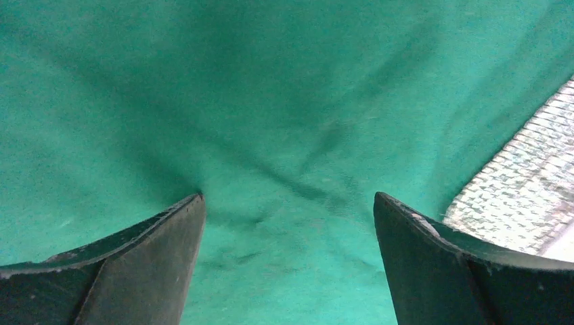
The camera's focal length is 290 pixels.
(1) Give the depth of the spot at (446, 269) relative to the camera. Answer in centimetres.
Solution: About 7.9 cm.
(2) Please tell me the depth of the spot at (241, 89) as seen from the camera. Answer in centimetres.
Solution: About 12.6 cm.
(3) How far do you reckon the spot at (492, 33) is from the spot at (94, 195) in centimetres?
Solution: About 21.3 cm.
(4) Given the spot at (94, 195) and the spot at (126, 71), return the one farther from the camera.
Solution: The spot at (94, 195).
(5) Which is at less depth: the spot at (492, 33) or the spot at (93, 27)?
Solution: The spot at (93, 27).
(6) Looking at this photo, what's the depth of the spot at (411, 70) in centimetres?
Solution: About 14.9 cm.
